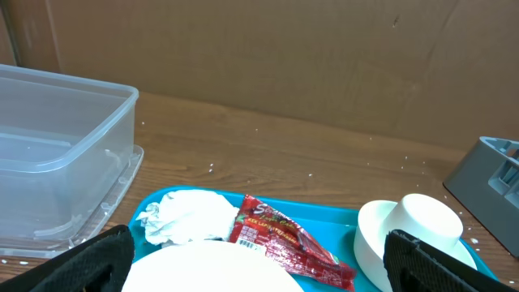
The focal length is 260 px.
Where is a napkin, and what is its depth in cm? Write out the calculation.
Pixel: (185, 214)
Edge pixels: (185, 191), (190, 241)
Size in pixels = √((190 − 185)² + (241 − 191)²) = 50 px
Actual size ≈ 5.3 cm
Distance from the camera = focal length × actual size / size in pixels = 260 × 5.3 / 50 = 27.6 cm
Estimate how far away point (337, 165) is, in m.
0.480
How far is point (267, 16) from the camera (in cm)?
51.6
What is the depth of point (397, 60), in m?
0.552
